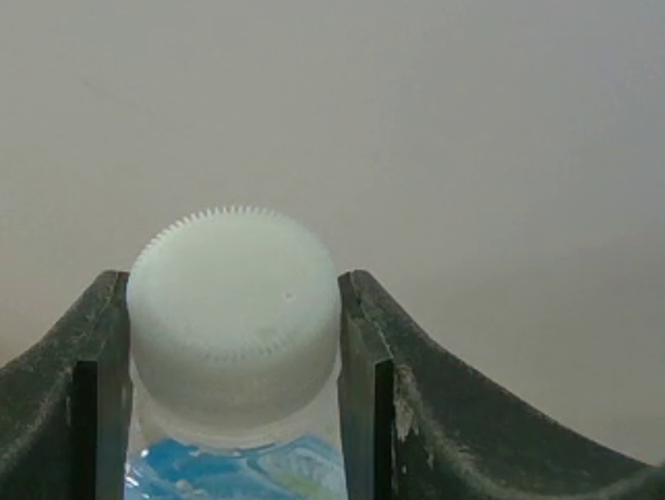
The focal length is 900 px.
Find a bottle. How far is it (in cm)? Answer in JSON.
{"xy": [264, 486], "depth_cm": 16.2}
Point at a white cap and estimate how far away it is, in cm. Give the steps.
Pixel: (233, 289)
Edges: (233, 208), (233, 442)
Apparent size = 442 − 208 = 234 px
Physical size ≈ 3.4 cm
Depth = focal length × physical size ÷ apparent size = 900 × 3.4 ÷ 234 = 13.1 cm
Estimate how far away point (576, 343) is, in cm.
47.8
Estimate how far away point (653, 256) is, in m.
0.418
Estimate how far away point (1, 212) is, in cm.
47.3
